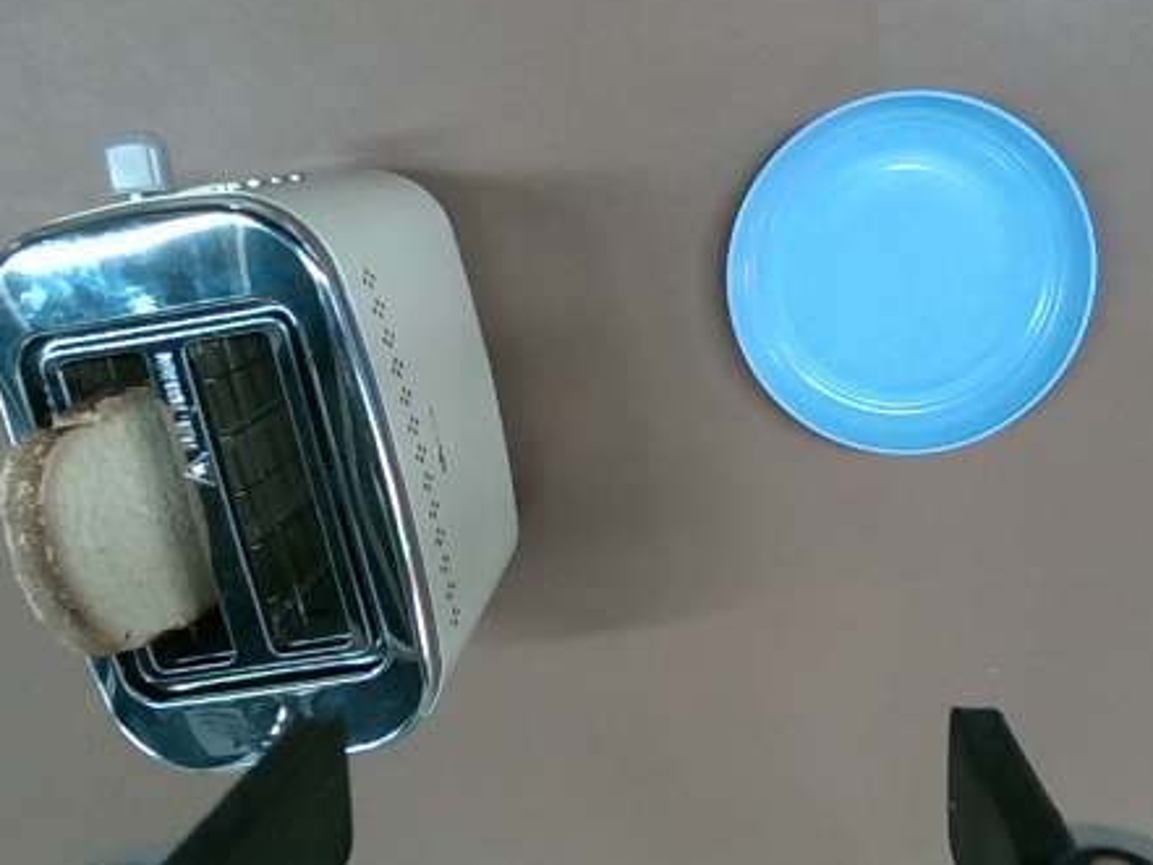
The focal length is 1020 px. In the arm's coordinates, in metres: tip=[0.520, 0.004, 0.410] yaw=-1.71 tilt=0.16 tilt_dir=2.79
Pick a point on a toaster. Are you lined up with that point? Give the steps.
Toaster: pixel (411, 419)
Spot straight below the gripper: (724, 284)
Offset right in the image ≈ -0.133 m
Offset up in the image ≈ -0.034 m
Image right, in the arm's axes = (cos(yaw), sin(yaw)) = (cos(-1.71), sin(-1.71)) = (-0.139, -0.990)
Image up, in the arm's axes = (-sin(yaw), cos(yaw)) = (0.990, -0.139)
Move = offset right × image right + offset up × image up = -0.133 × (-0.139, -0.990) + (-0.034) × (0.990, -0.139) = (-0.015, 0.136) m
Target = tip + move = (0.520, 0.004) + (-0.015, 0.136) = (0.505, 0.140) m
Length of the move = √((-0.015)² + 0.136²) = 0.137 m
Lined up (within 0.02 m)? 0.137 ≥ 0.02, so no
